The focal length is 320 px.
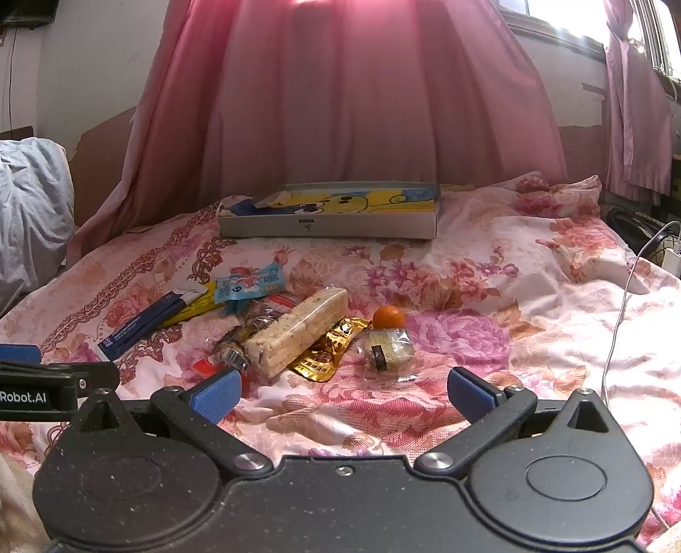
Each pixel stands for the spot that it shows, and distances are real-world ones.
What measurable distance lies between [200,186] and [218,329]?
55.8 cm

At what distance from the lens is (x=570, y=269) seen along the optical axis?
376 millimetres

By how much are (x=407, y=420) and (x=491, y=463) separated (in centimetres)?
18.9

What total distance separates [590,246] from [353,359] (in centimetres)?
41.8

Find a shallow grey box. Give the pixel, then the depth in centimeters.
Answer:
(328,223), 43.7 centimeters

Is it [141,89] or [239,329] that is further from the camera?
[141,89]

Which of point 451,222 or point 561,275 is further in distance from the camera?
point 451,222

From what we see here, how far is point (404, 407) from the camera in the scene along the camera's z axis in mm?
231

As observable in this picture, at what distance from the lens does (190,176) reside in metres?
0.726

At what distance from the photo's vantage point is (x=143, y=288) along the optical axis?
425mm

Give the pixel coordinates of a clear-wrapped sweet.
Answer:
[390,349]

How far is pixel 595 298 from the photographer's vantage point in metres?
0.328

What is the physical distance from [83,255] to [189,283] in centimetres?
37.3

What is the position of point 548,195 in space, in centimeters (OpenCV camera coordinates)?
(38.4, -18.6, 48.7)

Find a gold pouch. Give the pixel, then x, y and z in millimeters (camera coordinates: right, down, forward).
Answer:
[330,351], at (-14, 60, 327)

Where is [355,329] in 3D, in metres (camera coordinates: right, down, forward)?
(0.012, 0.039, 0.350)

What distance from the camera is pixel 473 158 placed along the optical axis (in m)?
0.682

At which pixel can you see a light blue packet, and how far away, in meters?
(249,287), 0.384 meters

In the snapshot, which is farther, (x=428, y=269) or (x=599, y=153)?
(x=599, y=153)

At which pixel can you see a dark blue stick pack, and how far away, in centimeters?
(141, 323), 33.7 centimeters

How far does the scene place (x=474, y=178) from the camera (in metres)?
0.710

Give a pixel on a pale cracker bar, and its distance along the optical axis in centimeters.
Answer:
(298, 330), 29.6 centimeters

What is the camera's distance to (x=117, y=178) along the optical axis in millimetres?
848
